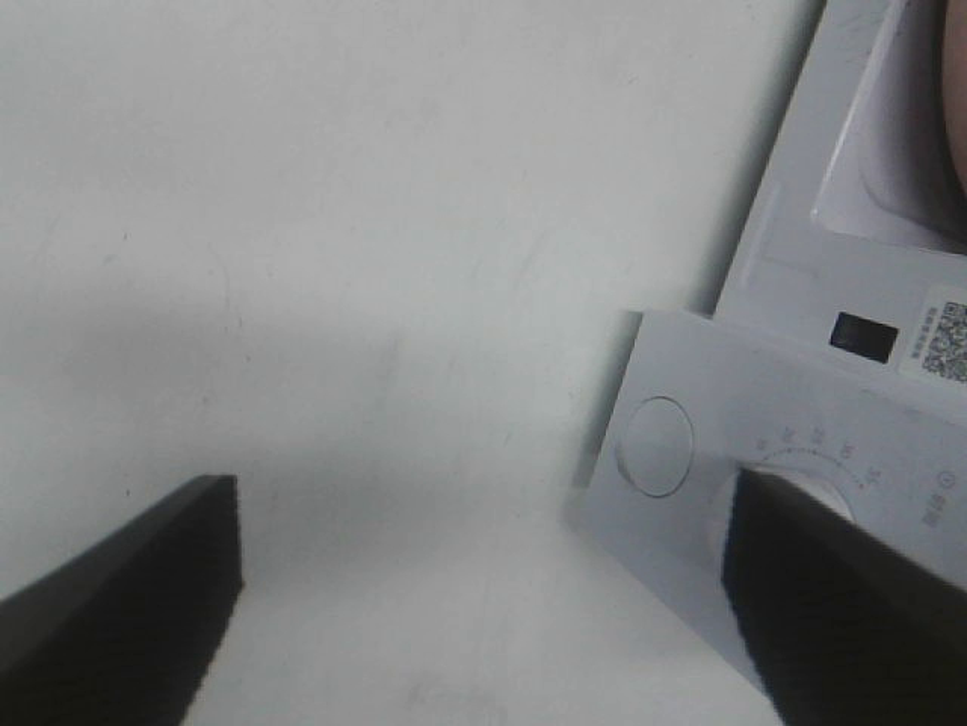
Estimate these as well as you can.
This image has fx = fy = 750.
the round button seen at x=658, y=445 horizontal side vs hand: right
